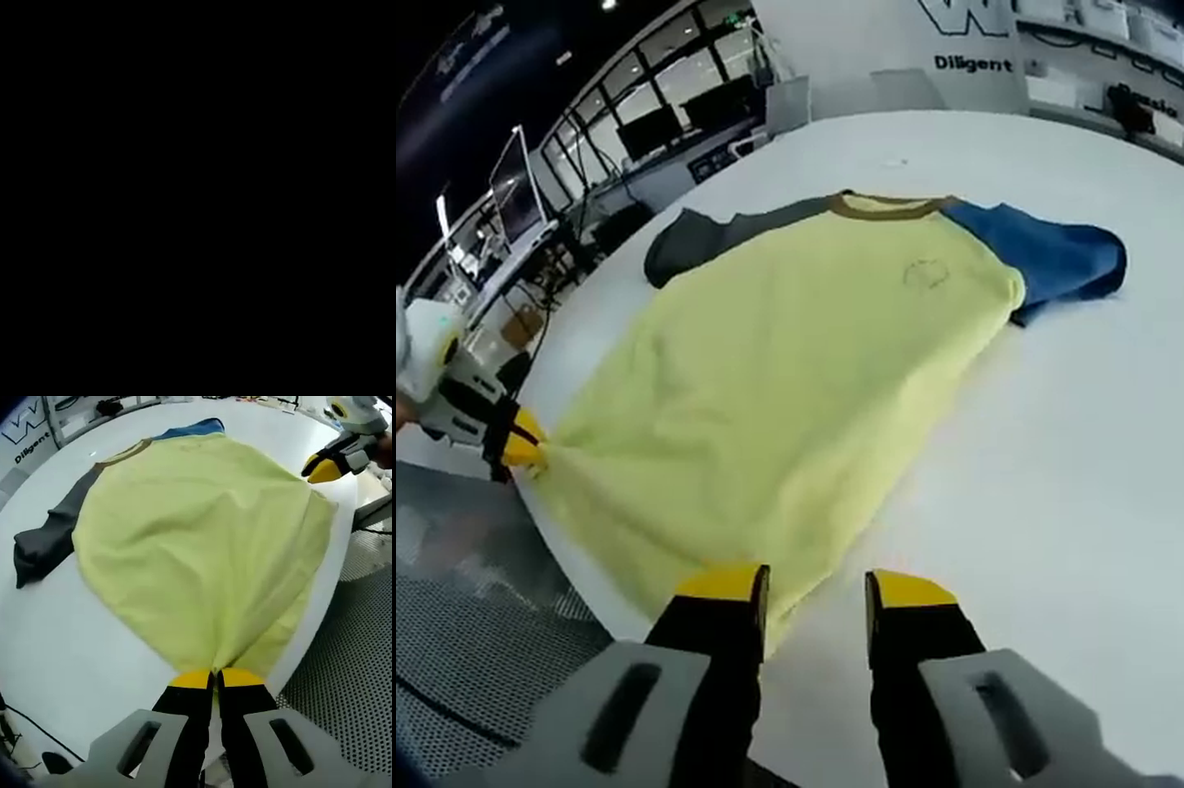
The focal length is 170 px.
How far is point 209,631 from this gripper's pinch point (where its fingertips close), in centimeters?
2.1

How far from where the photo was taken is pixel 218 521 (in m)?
0.168

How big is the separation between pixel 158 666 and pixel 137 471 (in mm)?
270

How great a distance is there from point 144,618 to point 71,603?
0.295 feet

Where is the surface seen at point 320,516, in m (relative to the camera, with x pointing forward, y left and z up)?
(0.162, -0.155, 0.097)

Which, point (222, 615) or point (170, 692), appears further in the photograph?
point (222, 615)

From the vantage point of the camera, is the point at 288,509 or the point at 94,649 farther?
the point at 288,509

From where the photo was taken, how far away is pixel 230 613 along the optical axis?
0.135 meters

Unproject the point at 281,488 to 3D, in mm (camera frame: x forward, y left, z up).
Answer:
(180, -110, 140)

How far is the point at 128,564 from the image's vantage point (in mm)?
157

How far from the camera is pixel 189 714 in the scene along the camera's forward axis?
0.061 meters

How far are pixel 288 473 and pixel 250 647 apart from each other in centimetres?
25.9

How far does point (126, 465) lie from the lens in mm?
226

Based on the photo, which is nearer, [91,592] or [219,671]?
[219,671]

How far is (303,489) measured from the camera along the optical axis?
179 millimetres

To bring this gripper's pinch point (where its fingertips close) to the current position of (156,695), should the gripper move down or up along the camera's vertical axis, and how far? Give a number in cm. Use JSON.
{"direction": "down", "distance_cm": 3.2}

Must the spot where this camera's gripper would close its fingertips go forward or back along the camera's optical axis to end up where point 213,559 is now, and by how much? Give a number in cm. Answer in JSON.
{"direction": "forward", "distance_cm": 2.9}

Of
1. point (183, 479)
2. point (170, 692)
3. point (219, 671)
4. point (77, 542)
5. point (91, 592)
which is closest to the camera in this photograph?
point (170, 692)

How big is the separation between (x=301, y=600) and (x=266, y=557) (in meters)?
0.052

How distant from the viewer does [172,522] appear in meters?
0.170

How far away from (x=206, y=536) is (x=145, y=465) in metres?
0.187

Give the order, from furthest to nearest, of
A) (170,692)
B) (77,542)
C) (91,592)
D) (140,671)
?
(77,542) > (91,592) > (140,671) > (170,692)

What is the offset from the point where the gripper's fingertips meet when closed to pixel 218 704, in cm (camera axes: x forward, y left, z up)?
(-1.0, -0.4, -3.7)

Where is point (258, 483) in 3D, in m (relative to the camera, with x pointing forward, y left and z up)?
(0.187, -0.079, 0.145)

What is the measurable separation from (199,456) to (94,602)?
0.856 ft

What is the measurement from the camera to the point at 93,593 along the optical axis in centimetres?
15.0

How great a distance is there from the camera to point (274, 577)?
0.462ft
